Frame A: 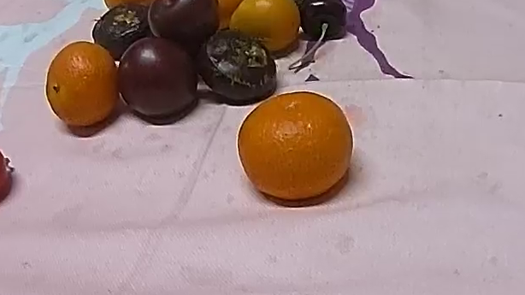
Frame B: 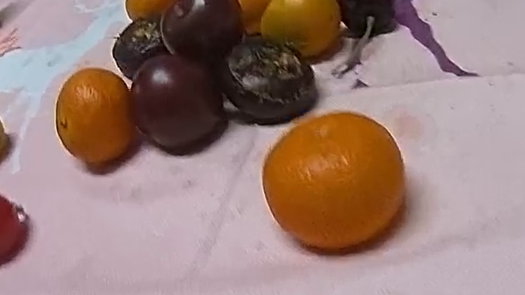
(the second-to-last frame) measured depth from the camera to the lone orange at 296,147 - 0.196 meters
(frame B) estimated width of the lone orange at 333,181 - 0.045 meters
